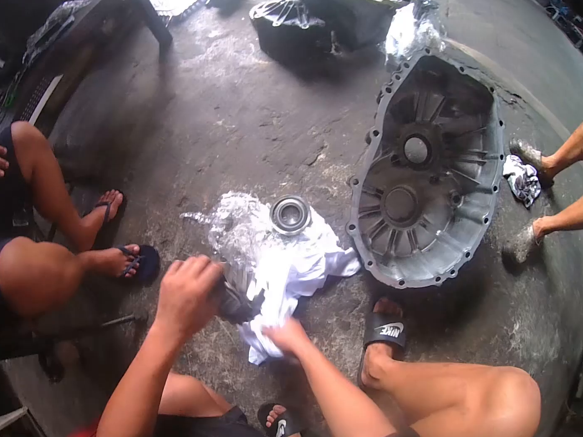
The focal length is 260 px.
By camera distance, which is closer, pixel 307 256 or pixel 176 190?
pixel 307 256

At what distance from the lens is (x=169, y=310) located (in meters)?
0.315

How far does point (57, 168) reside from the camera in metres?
0.453

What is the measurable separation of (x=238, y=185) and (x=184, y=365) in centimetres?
58.0

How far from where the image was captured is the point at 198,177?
2.425 ft

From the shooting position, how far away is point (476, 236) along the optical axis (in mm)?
477

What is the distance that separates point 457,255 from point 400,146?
0.310 meters

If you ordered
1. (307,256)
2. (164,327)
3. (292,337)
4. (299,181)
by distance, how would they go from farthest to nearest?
(299,181), (307,256), (292,337), (164,327)

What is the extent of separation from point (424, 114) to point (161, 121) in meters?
0.839

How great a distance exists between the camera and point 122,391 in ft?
0.788

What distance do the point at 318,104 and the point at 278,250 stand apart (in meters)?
0.479

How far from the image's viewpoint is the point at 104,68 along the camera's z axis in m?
0.869

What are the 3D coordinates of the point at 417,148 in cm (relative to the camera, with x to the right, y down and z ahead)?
(40.9, -22.8, 73.2)

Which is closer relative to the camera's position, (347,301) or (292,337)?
(292,337)

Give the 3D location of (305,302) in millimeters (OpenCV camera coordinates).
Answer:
(40, 223, 662)

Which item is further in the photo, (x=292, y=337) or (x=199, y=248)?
(x=199, y=248)

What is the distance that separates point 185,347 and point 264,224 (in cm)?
44.4

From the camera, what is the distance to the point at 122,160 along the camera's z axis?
77.0 cm

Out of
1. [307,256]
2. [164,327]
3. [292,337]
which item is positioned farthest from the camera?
[307,256]

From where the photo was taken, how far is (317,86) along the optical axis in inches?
30.66

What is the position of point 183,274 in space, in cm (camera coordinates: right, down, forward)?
(-15.3, 7.9, 33.7)

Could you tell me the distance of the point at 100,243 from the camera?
70.1cm

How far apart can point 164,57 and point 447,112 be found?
1066 millimetres
